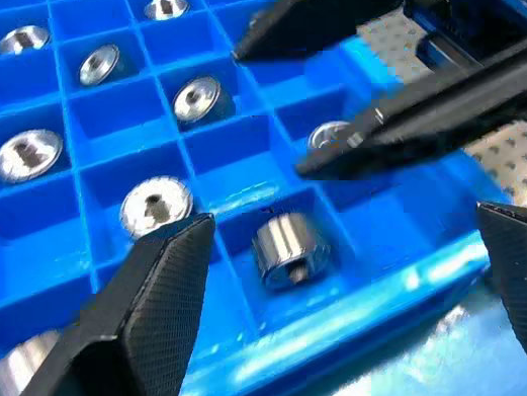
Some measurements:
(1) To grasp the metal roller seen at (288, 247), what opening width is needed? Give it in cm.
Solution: 4 centimetres
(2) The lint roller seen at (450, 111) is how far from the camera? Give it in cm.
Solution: lint roller not found
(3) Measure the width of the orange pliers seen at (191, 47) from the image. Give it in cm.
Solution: not found
